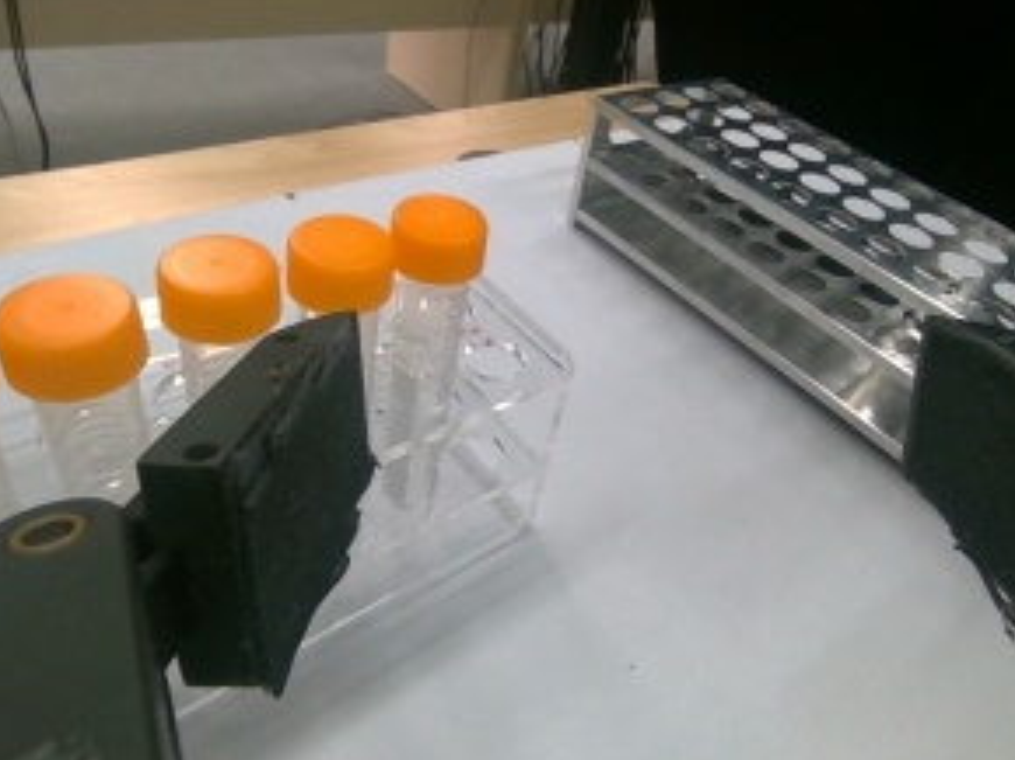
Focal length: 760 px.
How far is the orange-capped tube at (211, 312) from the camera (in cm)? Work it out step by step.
Real size ≈ 2.0 cm
Edges: (169, 326), (279, 291)
Size in the image = √((279 − 169)² + (326 − 291)²) = 115 px
Distance = focal length × real size / size in the image = 760 × 2.0 / 115 = 13.2 cm
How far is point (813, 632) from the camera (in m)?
0.244
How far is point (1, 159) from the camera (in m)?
1.538
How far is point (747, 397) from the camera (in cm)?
33.0
